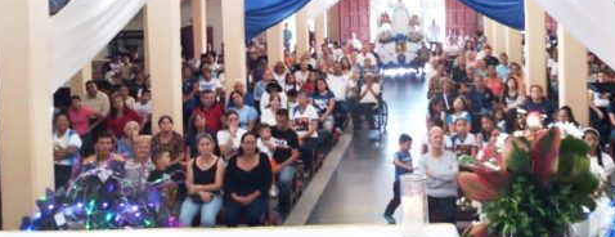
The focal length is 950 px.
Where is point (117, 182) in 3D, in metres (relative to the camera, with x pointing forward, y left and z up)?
(6.89, 1.36, -0.46)

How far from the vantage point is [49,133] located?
7368 mm

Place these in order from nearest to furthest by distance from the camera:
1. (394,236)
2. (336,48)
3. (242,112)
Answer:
(394,236)
(242,112)
(336,48)

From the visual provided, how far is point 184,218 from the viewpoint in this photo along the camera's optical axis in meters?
8.10

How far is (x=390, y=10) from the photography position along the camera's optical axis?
32.4 meters

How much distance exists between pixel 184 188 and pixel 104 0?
2.32 m

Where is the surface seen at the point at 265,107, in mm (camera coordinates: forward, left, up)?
(12647, 554, 146)

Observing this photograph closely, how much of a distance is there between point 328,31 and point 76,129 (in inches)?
950

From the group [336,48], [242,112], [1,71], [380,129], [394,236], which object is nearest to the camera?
[394,236]

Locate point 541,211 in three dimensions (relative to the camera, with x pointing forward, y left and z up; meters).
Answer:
(3.39, -0.85, -0.34)

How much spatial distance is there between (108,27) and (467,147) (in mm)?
3893

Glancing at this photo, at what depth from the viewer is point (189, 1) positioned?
24921 mm

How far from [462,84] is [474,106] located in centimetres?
176

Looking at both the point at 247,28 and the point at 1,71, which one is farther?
the point at 247,28

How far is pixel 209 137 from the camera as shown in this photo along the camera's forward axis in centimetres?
846

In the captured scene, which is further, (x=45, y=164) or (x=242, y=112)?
(x=242, y=112)

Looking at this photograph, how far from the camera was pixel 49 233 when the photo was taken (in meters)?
3.58

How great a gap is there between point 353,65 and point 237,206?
42.7 feet

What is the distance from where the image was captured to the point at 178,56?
12090 millimetres

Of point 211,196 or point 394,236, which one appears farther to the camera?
point 211,196

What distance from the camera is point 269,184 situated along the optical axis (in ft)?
27.0

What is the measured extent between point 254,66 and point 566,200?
1627 cm

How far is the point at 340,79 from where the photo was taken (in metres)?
15.3
